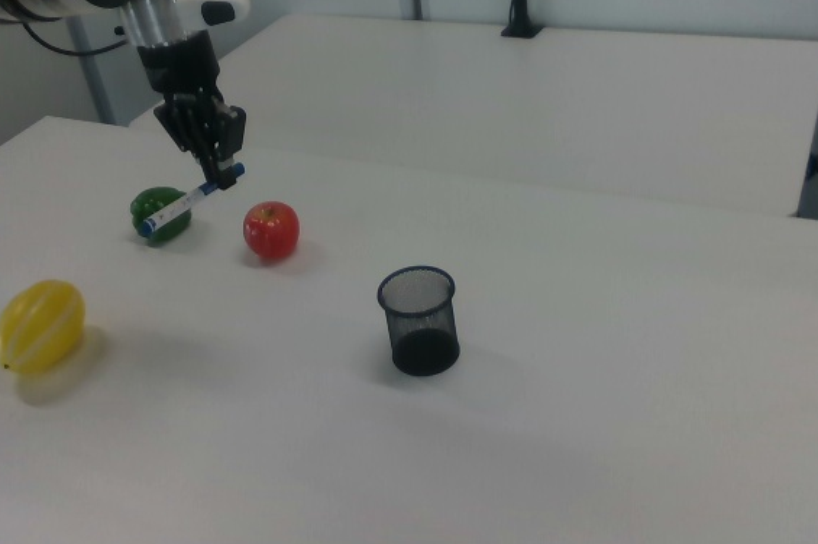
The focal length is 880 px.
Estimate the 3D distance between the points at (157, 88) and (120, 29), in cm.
7.0
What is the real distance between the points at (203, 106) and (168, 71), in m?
0.05
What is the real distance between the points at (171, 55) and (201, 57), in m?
0.03
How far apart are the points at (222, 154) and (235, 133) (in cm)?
3.0
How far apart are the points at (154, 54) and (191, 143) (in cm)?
11.9
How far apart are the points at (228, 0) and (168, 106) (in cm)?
15.7
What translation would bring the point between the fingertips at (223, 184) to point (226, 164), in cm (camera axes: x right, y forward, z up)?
0.8, -2.3, 2.2
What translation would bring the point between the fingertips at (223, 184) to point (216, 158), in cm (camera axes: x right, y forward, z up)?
0.0, -4.1, 2.7
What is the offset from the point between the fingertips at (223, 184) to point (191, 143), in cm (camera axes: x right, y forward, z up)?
-3.1, -2.4, 4.5
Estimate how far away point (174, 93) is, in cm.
91.5
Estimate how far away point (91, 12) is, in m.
0.80
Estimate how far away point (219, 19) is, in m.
0.89
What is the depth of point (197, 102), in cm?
93.5
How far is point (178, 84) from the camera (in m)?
0.91
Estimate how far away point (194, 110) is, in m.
0.94
